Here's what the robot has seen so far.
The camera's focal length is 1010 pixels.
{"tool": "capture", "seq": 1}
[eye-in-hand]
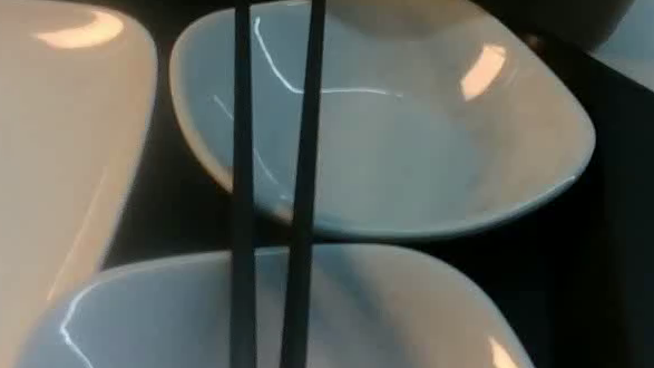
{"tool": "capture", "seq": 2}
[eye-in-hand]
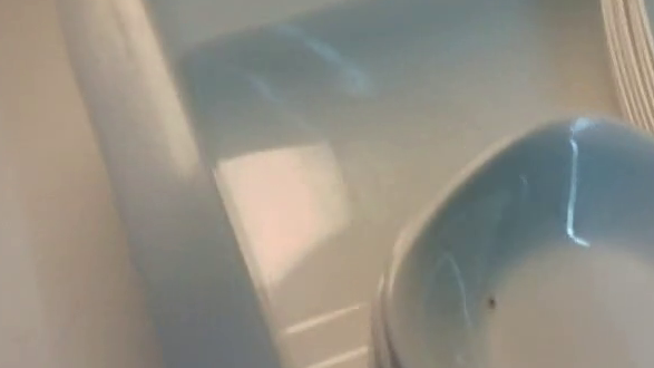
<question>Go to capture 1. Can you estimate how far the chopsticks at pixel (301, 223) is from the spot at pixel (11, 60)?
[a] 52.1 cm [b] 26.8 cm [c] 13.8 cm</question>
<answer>c</answer>
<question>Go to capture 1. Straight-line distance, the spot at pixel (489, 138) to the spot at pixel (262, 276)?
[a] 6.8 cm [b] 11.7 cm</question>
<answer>b</answer>
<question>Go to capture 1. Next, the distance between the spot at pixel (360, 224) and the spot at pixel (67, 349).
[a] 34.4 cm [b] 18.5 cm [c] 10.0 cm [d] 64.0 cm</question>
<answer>c</answer>
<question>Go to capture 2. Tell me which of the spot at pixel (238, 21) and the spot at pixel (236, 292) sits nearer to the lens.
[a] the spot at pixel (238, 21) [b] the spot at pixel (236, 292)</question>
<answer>b</answer>
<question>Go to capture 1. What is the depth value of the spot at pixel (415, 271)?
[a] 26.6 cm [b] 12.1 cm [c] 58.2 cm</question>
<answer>a</answer>
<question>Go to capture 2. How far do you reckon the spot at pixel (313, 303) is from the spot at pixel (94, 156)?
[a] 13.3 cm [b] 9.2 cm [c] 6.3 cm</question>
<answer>a</answer>
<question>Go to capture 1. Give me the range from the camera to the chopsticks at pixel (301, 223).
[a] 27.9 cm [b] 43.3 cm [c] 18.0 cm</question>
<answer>a</answer>
